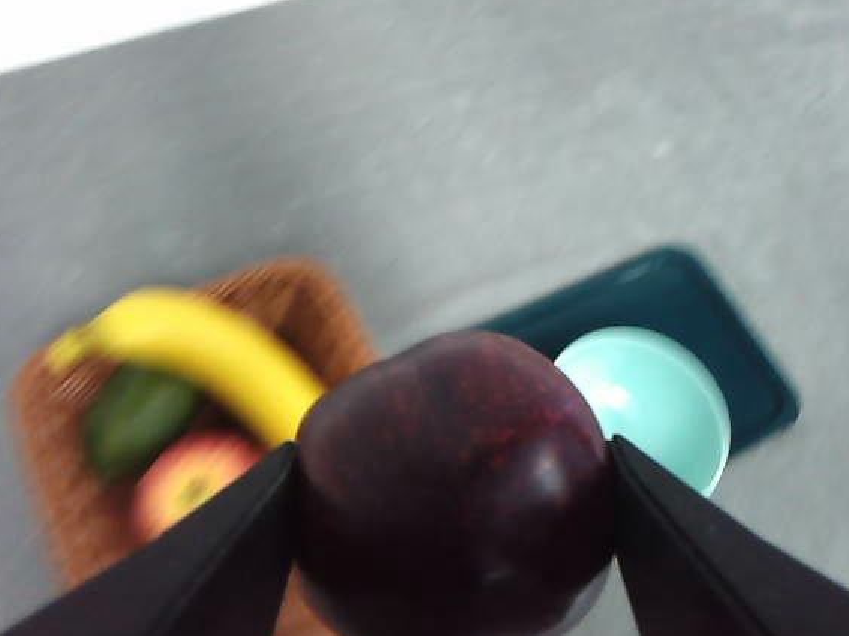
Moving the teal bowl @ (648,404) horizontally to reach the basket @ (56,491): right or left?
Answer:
left
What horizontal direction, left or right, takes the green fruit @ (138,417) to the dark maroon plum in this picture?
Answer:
right
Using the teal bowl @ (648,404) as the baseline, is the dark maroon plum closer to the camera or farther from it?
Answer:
closer
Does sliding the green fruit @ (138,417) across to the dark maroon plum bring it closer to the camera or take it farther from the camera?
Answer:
closer
